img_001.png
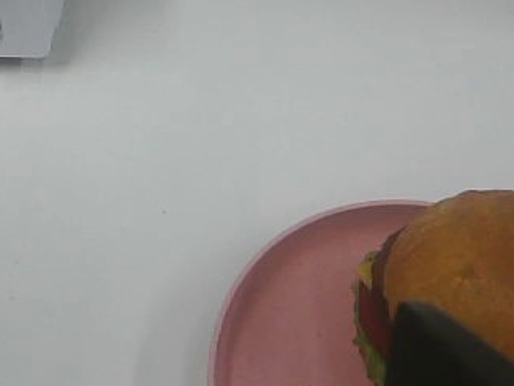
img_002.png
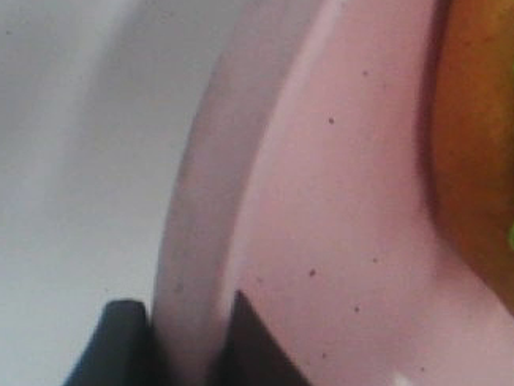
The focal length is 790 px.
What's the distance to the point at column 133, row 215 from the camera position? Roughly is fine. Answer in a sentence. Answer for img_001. From the lens, the point at column 133, row 215 is about 0.45 meters away.
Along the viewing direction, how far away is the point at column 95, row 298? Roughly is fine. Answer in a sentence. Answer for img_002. From where the picture was taken, the point at column 95, row 298 is about 0.24 meters away.
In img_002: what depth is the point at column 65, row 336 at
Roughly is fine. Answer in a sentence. The picture puts the point at column 65, row 336 at a depth of 0.23 meters.
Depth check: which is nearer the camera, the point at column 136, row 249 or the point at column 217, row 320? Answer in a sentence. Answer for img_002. Between the point at column 136, row 249 and the point at column 217, row 320, the one more in the foreground is the point at column 217, row 320.
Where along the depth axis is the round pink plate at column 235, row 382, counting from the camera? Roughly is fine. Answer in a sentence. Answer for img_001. The round pink plate at column 235, row 382 lies at roughly 0.38 meters from the camera.
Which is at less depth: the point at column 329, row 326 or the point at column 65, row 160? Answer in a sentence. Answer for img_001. From the camera's viewpoint, the closer of the point at column 329, row 326 and the point at column 65, row 160 is the point at column 329, row 326.
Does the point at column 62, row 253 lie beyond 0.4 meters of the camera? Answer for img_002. No
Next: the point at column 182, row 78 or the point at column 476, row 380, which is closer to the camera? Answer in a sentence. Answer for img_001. Measured from the camera, the closer of the point at column 182, row 78 and the point at column 476, row 380 is the point at column 476, row 380.
